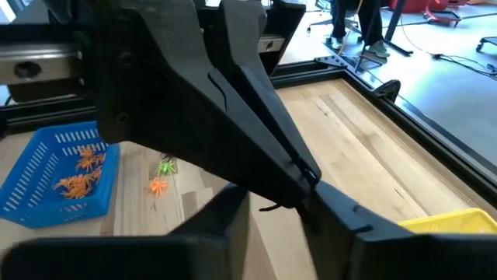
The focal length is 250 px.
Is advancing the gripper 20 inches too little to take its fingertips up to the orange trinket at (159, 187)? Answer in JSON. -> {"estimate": false}
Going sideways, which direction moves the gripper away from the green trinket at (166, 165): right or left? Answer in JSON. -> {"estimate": "right"}
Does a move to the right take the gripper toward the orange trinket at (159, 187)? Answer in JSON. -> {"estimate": false}
